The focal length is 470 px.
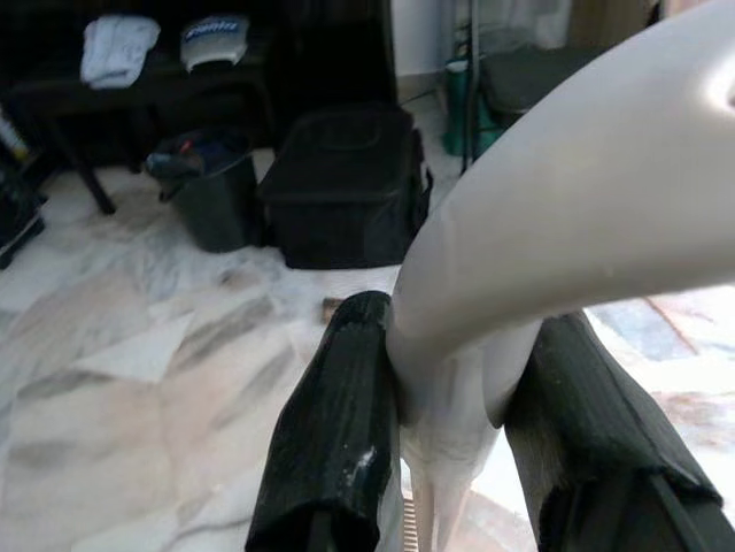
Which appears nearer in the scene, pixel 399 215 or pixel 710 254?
pixel 710 254

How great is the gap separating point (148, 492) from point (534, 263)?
3.289 feet

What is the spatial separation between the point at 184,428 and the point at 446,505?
0.964 meters

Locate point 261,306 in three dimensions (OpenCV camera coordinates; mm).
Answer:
(-272, 100, 1173)

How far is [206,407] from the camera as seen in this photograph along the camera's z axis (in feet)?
3.188

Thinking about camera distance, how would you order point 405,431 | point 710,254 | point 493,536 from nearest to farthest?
point 710,254
point 405,431
point 493,536

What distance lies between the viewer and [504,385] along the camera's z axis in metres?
0.068

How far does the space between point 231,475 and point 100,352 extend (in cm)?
50.6

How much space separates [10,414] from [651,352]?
1.402 m

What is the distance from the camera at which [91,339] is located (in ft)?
3.775

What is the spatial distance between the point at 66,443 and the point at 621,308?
1.247 m

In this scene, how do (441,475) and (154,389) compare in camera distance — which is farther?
(154,389)

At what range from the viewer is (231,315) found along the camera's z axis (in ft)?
3.808

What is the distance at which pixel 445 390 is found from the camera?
0.068m

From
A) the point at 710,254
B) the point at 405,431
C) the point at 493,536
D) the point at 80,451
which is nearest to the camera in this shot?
the point at 710,254

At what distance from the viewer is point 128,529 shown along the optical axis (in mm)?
818

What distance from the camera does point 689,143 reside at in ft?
0.175

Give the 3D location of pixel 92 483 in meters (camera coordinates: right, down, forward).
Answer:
(-0.534, 0.420, 0.877)

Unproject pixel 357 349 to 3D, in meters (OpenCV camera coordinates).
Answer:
(-0.001, 0.012, 0.069)

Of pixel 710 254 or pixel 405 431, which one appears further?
pixel 405 431

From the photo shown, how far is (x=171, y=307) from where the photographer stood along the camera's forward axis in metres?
1.203

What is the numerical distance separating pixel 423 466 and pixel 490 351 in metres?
0.040

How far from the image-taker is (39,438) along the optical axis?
954 mm
